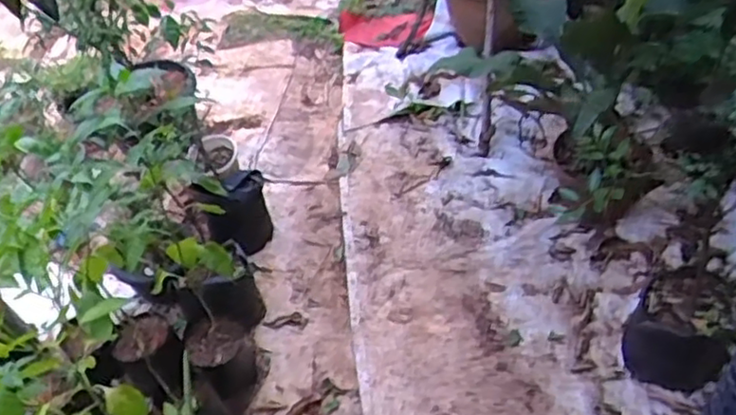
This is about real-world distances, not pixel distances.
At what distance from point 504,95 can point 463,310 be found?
0.612 meters

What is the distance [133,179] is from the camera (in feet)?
5.375

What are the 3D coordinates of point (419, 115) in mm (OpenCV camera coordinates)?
(198, -352, 2603)

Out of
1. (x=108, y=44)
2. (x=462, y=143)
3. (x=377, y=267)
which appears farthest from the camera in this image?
(x=462, y=143)

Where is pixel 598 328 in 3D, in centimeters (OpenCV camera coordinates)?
(61.7, 32.2, 180.3)

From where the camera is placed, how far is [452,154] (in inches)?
92.74

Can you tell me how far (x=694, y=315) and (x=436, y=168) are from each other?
3.221ft

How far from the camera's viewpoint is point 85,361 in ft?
4.574

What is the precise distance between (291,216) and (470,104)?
2.697 ft

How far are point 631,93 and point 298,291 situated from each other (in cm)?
130.3

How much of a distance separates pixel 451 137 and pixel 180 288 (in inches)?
44.53

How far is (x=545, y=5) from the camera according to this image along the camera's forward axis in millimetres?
2095

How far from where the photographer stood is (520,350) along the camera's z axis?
5.812 feet

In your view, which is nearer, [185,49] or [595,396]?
[595,396]

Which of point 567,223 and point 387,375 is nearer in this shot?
point 387,375

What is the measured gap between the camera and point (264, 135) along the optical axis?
266.7 centimetres

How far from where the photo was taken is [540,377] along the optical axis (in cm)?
171.6

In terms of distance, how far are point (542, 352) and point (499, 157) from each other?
77.0 centimetres

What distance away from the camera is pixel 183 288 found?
1.809 metres

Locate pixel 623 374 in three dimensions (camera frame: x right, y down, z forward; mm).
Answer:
(643, 420, 1695)

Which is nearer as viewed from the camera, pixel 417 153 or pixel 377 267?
pixel 377 267

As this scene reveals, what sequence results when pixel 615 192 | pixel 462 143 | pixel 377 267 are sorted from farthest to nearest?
pixel 462 143 → pixel 377 267 → pixel 615 192

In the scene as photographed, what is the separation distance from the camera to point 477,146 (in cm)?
235.8
